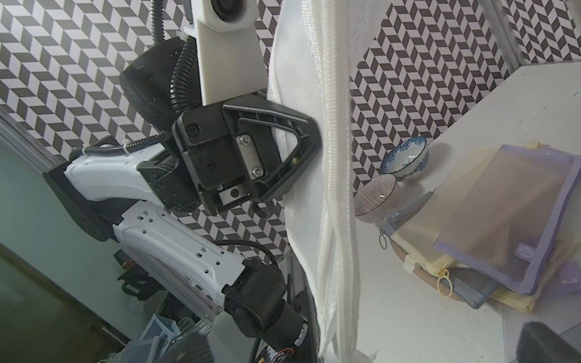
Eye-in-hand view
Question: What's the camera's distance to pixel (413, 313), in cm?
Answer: 39.5 centimeters

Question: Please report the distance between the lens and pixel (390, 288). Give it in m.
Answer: 0.457 meters

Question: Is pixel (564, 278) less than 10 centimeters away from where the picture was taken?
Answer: No

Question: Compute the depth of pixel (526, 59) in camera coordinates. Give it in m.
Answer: 0.682 meters

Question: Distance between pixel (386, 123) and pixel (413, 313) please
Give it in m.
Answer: 0.475 meters

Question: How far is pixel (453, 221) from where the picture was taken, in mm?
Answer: 403 millimeters

